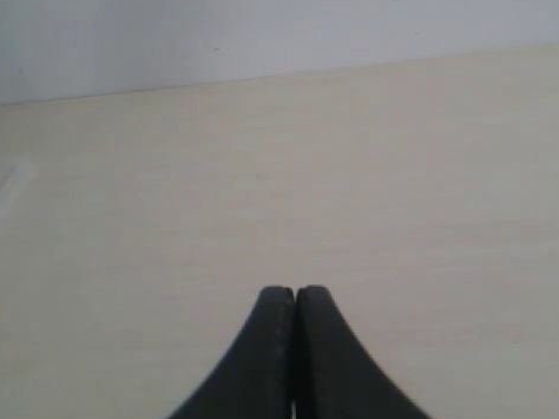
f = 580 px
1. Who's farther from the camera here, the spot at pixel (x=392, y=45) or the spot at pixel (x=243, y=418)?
spot at pixel (x=392, y=45)
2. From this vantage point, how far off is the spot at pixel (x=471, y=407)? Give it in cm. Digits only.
31
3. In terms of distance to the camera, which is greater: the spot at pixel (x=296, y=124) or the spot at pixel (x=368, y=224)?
spot at pixel (x=296, y=124)
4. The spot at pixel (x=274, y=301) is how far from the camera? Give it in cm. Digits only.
11
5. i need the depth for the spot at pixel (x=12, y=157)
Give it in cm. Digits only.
62
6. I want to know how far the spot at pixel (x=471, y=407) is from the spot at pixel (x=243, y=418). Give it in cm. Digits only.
27
